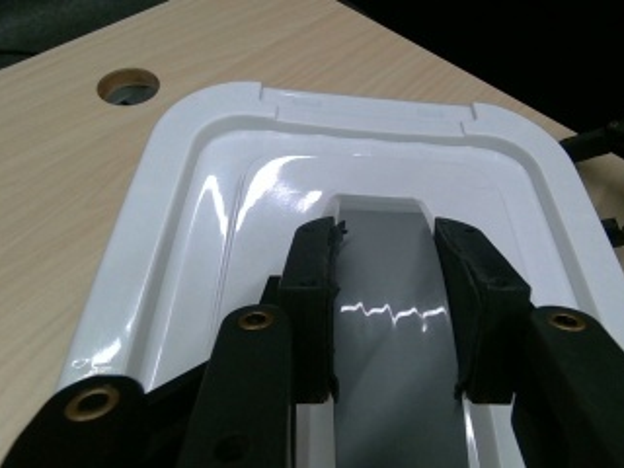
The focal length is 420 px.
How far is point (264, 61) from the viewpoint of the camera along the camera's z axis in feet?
1.332

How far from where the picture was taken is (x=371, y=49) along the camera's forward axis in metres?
0.430

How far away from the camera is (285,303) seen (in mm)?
78

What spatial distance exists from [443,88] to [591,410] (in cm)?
40.2

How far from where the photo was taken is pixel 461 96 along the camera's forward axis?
0.401 meters

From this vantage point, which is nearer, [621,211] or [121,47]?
[621,211]

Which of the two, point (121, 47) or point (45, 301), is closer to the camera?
point (45, 301)

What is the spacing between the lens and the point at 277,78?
1.291ft

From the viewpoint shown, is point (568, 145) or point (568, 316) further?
point (568, 145)

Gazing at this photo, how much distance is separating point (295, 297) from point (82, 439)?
3.7 centimetres

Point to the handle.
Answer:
[389, 312]

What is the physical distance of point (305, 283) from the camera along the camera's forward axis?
0.079m

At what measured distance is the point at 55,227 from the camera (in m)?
0.293

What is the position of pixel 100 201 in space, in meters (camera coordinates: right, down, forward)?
(-0.146, -0.022, 0.307)

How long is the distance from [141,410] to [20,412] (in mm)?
219

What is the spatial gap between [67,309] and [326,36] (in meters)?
0.345

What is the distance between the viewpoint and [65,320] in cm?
25.9

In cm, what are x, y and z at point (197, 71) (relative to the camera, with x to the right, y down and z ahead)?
(-10.2, -14.7, 39.2)
